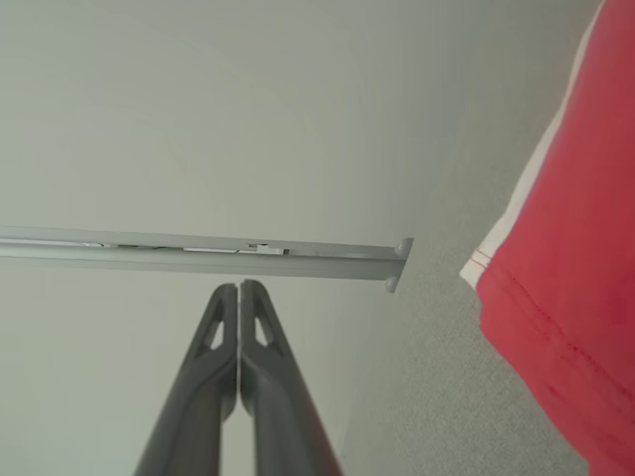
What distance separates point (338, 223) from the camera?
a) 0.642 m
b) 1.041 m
a)

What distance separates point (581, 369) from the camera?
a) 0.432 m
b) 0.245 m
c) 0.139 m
c)

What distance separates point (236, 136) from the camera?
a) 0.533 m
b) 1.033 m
a)

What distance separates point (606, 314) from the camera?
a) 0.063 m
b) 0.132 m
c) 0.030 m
b)

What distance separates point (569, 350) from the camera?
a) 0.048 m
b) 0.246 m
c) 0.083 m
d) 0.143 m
d)

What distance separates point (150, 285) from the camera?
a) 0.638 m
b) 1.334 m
a)

